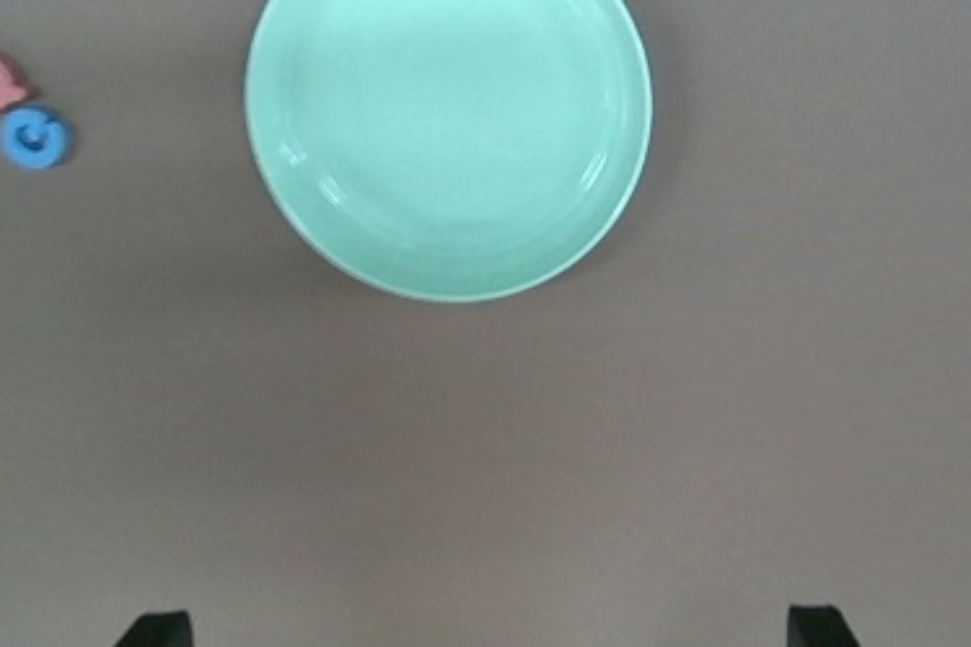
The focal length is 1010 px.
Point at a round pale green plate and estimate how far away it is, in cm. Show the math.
Position in the image: (451, 73)
Endpoints: (247, 102), (651, 102)
Apparent span = 651 - 247 = 404 px
Actual span ~ 19.8 cm
Depth = focal length * actual span / apparent span = 1010 * 19.8 / 404 = 49.5 cm
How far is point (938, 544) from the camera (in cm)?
59.6
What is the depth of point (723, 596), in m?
0.609
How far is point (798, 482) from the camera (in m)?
0.583
